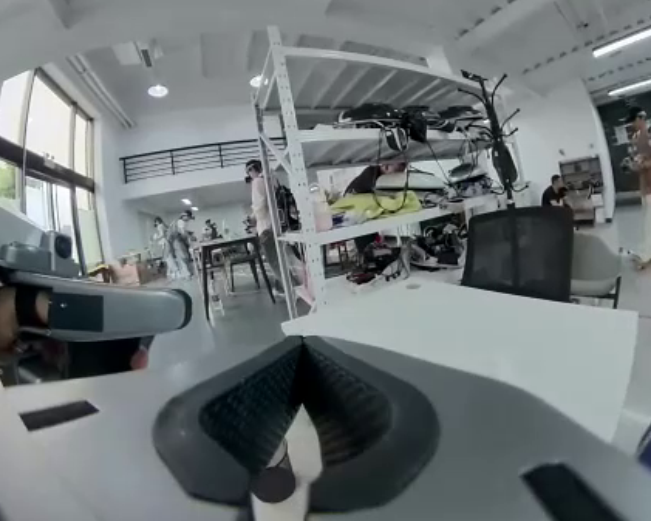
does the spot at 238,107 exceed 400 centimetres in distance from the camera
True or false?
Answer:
true
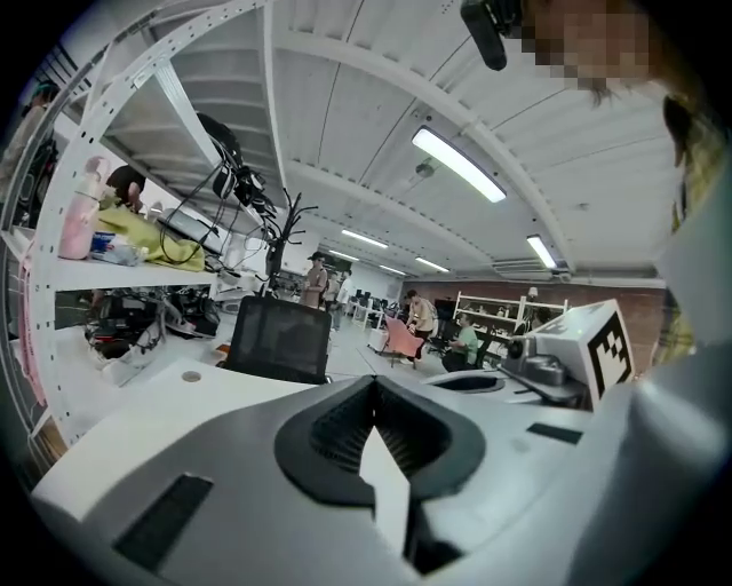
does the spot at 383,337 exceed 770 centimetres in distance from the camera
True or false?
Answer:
false
